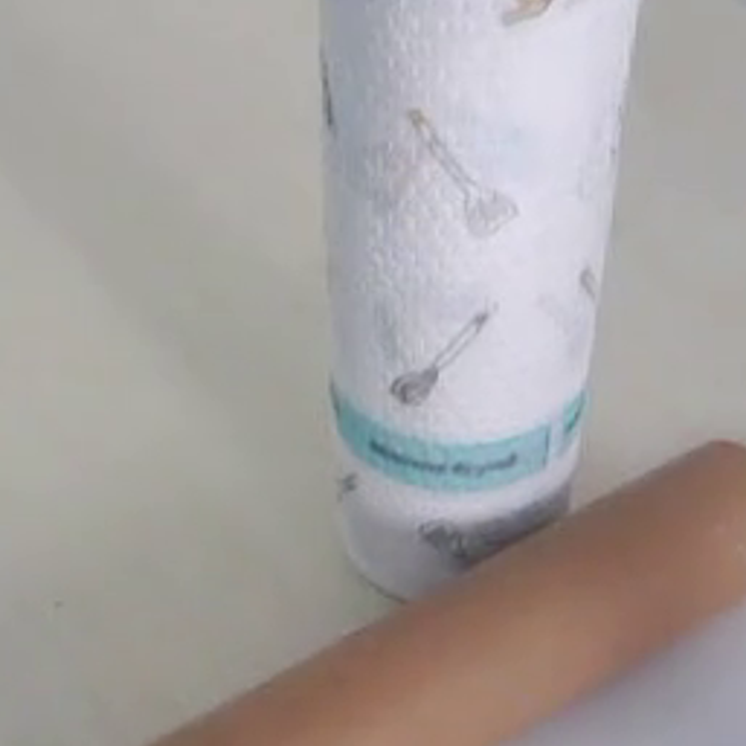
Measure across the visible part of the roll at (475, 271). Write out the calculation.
Real span ≈ 7.9 cm
Endpoints: (326, 271), (602, 271)
Span in pixels = 602 − 326 = 276 px
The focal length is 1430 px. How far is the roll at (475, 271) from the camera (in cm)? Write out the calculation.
Distance = focal length × real span ÷ span in pixels = 1430 × 7.9 ÷ 276 = 40.9 cm
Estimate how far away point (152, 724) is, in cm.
46.6
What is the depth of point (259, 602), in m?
0.50
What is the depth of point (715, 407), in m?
0.56
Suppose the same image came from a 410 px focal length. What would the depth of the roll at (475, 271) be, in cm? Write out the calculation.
Distance = focal length × real span ÷ span in pixels = 410 × 7.9 ÷ 276 = 11.7 cm
